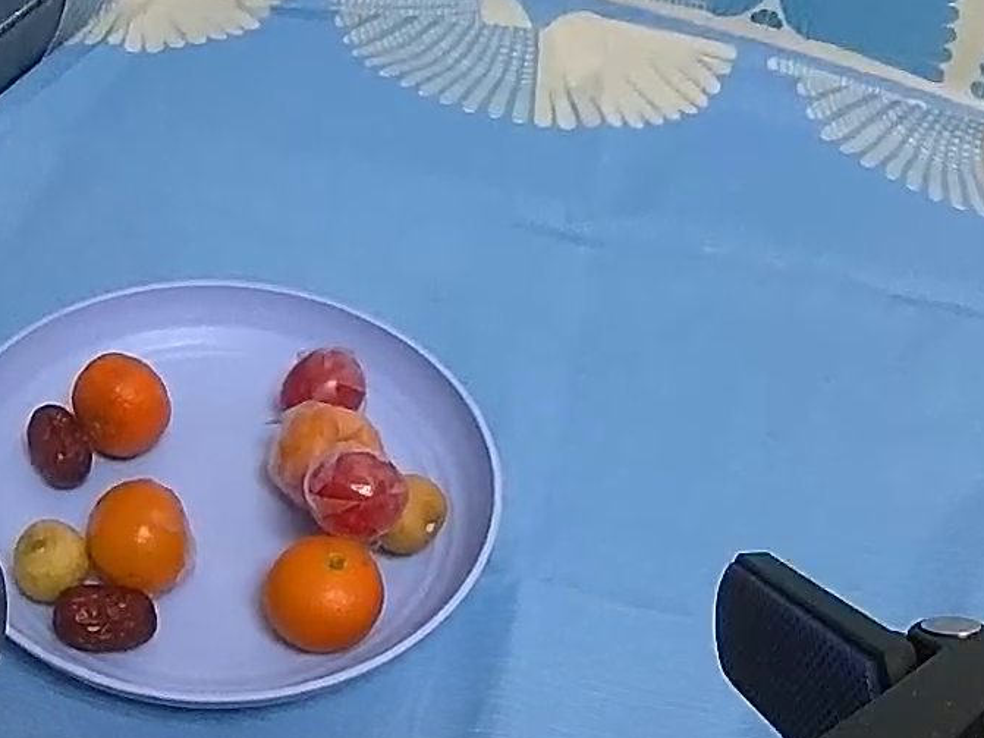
[request] Please work out how wide the red fruit near (x=358, y=496) is.
A: 0.077 m B: 0.049 m C: 0.032 m D: 0.119 m
[reply] C
[request] What's the depth to the red fruit near (x=358, y=496)?
A: 0.338 m B: 0.175 m
[reply] A
[request] Say the depth of the orange near (x=326, y=596).
A: 0.221 m B: 0.327 m C: 0.483 m D: 0.714 m
[reply] B
[request] Does the orange near (x=326, y=596) stretch wider than 0.02 m?
A: Yes B: No
[reply] A
